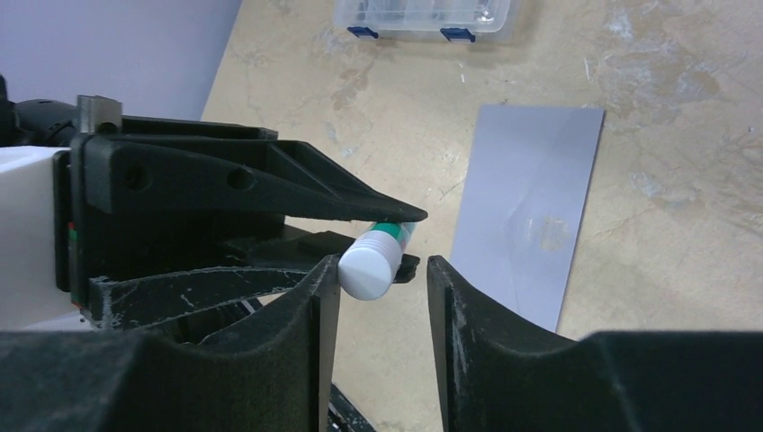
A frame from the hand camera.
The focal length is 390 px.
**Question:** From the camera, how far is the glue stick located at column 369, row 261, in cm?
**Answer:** 14.0 cm

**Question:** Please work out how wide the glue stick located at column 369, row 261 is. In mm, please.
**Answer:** 19 mm

